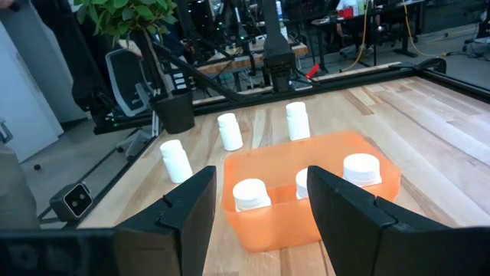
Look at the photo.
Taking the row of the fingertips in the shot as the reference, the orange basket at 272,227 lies below it.
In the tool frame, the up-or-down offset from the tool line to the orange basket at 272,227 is 12.1 centimeters down.
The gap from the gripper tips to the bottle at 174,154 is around 34.5 centimeters.
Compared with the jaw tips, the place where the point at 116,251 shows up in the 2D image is lower.
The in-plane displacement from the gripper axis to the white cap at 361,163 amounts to 11.3 centimeters right and 6.3 centimeters down.
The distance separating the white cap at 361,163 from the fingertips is 19.1 centimeters.
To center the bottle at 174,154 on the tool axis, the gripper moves 13.2 centimeters left and 12.2 centimeters down.
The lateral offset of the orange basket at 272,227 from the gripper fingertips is 1.9 centimeters right.
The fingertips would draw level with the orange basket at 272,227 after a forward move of 11.1 centimeters.
